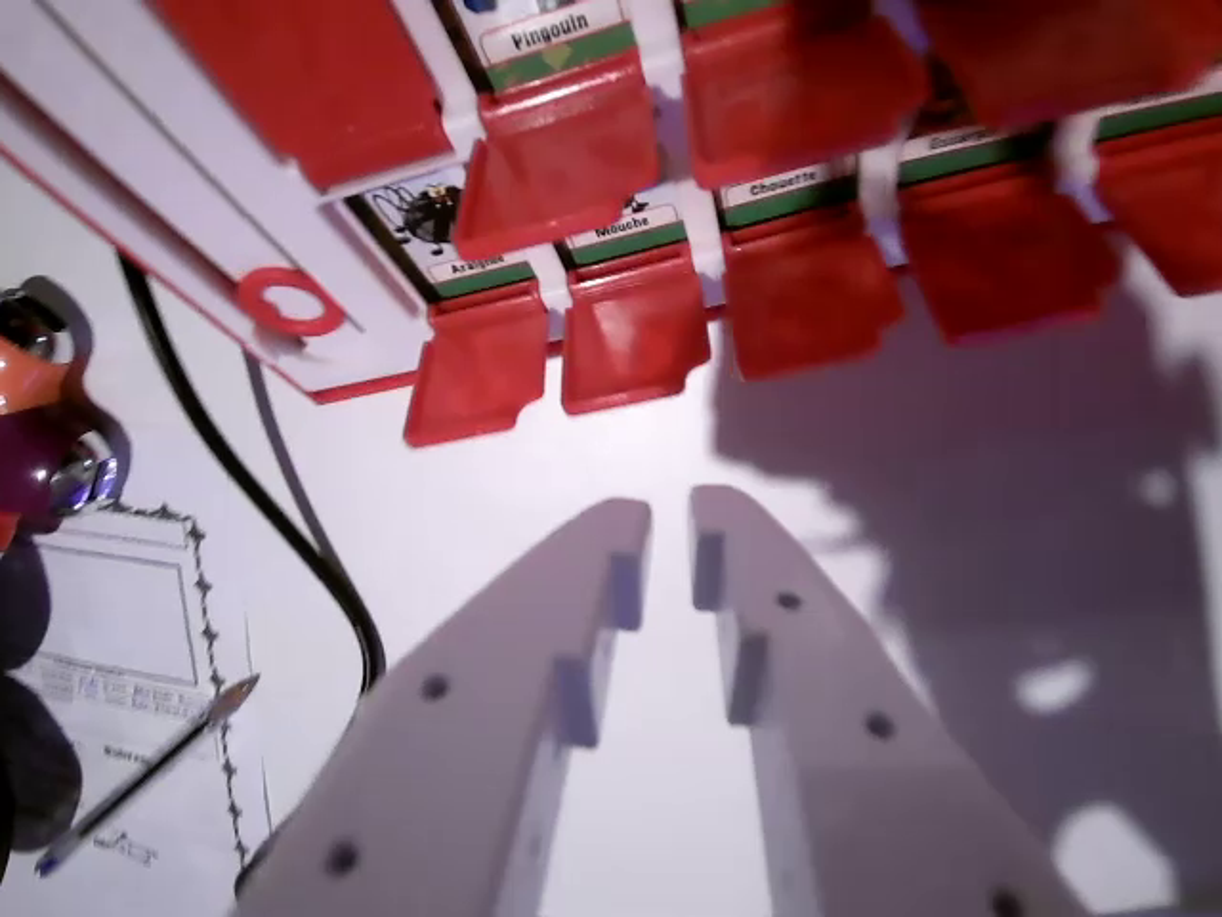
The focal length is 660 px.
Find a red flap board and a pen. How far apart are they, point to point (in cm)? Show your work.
Red flap board: pixel (634, 323), depth: about 12.6 cm
Pen: pixel (231, 698), depth: about 20.2 cm
Gap in the image plane: about 15.7 cm
Depth gap = 20.2 - 12.6 = 7.6 cm
Straight-line distance = sqrt(gap in the image plane^2 + depth gap^2) = sqrt(15.7^2 + 7.6^2) = 17.4 cm
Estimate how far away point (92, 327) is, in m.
0.18
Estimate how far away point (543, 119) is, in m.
0.10
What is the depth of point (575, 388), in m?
0.12
